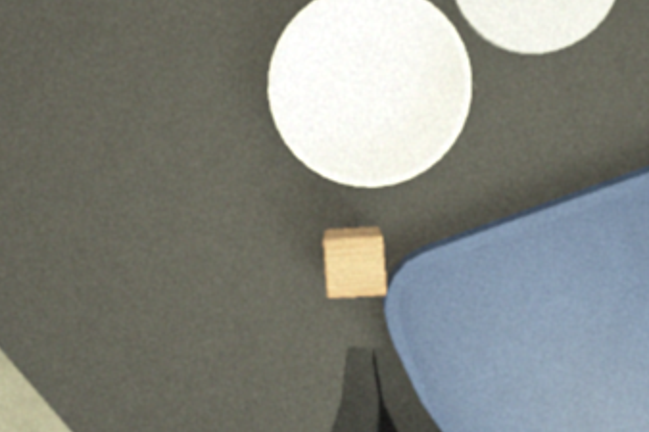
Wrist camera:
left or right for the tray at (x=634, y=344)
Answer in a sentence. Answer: Pretty sure it's right.
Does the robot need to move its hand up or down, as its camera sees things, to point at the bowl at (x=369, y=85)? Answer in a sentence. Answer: Nudge it up.
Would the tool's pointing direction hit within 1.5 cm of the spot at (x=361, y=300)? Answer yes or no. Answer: no
